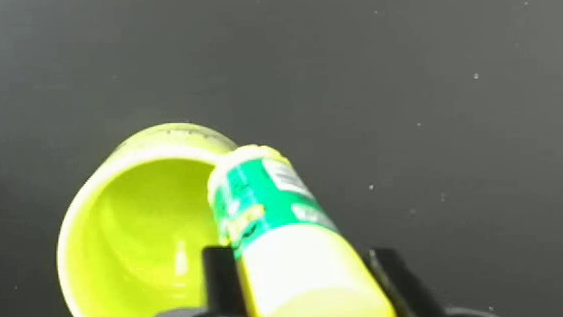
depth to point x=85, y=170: 34.5 cm
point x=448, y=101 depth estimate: 36.2 cm
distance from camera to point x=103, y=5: 33.5 cm
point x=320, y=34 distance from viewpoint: 35.0 cm
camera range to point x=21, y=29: 33.1 cm
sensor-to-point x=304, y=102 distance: 35.4 cm
